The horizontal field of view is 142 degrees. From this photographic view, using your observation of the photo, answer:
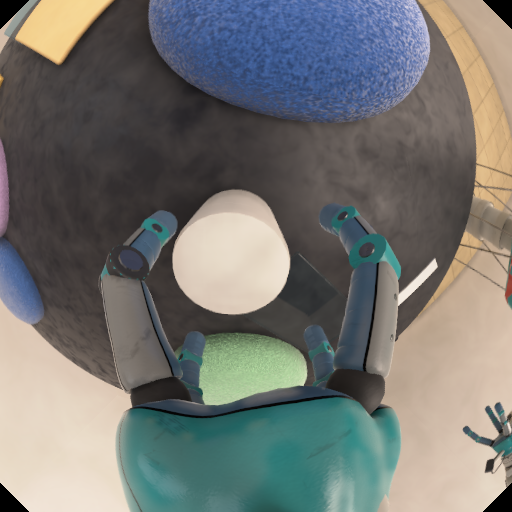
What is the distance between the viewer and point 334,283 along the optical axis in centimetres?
29.5

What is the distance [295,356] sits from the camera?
0.342 m

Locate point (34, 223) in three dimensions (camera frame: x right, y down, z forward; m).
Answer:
(-0.406, -0.060, 0.216)

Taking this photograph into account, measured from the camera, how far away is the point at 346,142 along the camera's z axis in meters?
0.204

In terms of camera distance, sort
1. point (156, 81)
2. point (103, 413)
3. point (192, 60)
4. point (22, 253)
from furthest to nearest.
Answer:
point (103, 413) > point (22, 253) > point (156, 81) > point (192, 60)

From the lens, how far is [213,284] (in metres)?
0.165

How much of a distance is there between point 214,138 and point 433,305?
217.0 cm

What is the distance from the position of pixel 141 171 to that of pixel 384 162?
30.7 cm

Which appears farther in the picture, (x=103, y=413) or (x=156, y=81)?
(x=103, y=413)

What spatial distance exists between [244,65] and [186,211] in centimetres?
17.4

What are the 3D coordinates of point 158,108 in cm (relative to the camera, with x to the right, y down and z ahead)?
(-11.2, -16.9, 17.5)

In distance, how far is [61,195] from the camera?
0.205 meters

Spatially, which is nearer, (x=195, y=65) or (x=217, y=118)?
(x=195, y=65)

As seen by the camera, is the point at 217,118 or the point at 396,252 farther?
the point at 396,252

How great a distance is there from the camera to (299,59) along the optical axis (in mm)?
113

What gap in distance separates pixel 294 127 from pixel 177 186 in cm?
15.1

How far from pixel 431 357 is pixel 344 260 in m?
1.805

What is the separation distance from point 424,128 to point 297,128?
20.3cm

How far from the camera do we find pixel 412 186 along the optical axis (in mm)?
228

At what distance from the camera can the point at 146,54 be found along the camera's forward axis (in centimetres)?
13.6

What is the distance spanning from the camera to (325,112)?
16.8cm

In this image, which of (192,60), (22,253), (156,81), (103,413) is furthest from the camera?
(103,413)

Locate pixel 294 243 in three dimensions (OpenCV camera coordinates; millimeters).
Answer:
(50, -16, 262)
